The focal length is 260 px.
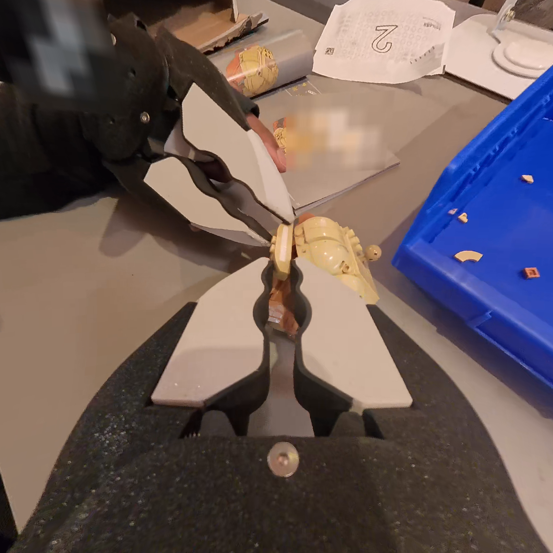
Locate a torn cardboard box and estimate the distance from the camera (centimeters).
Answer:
(207, 13), 44.3 centimeters

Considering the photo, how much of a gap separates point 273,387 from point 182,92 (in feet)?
0.63

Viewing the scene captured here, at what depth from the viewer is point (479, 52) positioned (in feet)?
1.11

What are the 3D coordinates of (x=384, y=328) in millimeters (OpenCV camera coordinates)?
(35, 17, 84)

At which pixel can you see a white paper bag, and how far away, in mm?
(382, 40), 354 mm

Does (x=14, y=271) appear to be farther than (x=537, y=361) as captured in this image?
Yes

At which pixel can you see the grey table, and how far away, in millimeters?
[73, 288], 231 millimeters

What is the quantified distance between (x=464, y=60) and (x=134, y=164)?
16.70 inches

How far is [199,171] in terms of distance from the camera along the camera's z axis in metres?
0.17

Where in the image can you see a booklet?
(335, 178)

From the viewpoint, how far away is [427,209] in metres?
0.15

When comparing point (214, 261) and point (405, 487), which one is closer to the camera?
point (405, 487)

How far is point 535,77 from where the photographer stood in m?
0.30

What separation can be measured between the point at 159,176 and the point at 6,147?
7.22 inches

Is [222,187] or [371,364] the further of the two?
[222,187]

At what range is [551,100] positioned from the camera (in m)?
0.20

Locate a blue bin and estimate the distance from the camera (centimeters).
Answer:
(475, 305), 15.3 centimeters

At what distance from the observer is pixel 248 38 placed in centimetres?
39.9

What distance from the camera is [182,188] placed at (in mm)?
164

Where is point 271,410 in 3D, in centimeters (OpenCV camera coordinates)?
(-0.4, 9.3, 17.8)

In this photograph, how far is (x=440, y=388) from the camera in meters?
0.07

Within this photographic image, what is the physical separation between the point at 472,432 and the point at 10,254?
0.36 metres
